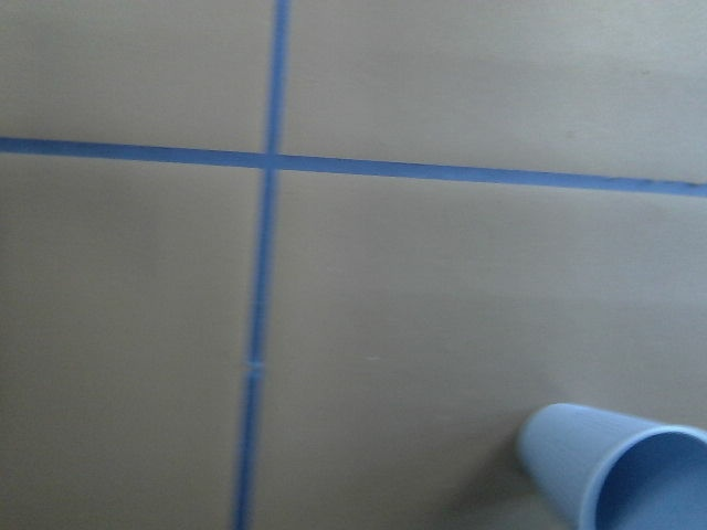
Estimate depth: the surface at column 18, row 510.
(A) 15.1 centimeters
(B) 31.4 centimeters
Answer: (B)
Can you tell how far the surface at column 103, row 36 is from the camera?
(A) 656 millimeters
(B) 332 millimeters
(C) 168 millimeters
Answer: (B)
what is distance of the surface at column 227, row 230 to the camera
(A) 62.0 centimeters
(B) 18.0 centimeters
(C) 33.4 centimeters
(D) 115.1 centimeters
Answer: (C)
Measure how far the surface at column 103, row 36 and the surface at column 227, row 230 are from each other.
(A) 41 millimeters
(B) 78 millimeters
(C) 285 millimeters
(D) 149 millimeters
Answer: (D)
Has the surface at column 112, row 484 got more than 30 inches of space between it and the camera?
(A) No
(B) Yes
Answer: (A)
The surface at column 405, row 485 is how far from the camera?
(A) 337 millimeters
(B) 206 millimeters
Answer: (A)
